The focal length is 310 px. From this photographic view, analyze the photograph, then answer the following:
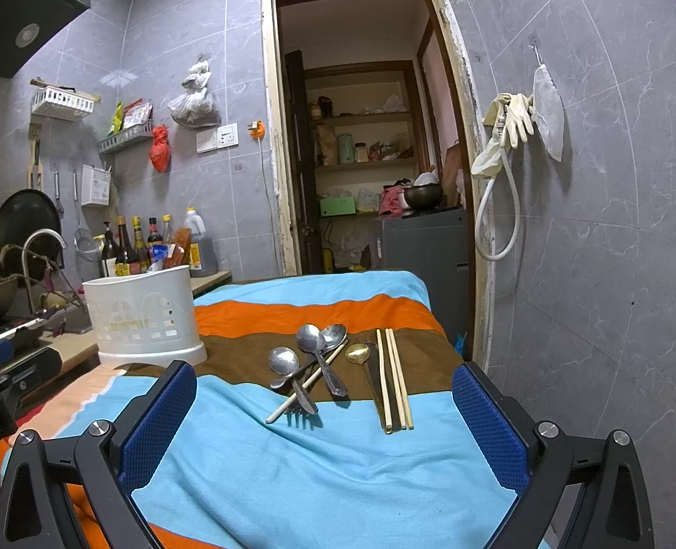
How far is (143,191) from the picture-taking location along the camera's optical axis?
1063mm

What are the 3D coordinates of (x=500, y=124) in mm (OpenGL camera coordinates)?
(515, 468, -781)

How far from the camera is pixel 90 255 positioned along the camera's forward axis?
2.938 ft

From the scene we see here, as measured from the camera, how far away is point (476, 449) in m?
0.182

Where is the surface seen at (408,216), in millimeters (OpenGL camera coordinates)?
(332, 271, -1408)

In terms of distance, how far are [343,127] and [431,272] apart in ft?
4.847

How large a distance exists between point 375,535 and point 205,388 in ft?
0.761

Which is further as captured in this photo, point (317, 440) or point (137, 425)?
point (317, 440)

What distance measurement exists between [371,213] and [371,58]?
1282 millimetres

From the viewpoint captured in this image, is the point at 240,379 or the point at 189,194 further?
the point at 189,194

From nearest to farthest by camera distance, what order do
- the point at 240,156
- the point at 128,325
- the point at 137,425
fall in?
the point at 137,425
the point at 128,325
the point at 240,156

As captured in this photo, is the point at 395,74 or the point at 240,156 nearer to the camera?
the point at 240,156

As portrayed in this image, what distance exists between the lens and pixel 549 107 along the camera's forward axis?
55.4cm

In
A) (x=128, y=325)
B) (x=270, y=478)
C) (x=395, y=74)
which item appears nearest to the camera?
(x=270, y=478)

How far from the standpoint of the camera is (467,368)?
10.1 centimetres

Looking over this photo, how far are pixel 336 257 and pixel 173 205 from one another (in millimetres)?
1391

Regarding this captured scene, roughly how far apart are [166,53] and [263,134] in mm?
681

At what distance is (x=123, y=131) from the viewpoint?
0.902 metres

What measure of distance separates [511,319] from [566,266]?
41.9 centimetres

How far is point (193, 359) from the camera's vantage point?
1.196ft

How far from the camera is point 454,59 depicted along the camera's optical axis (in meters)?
0.916

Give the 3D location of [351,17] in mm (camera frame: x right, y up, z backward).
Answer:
(130, 1842, -1620)

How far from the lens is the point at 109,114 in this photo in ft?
3.129
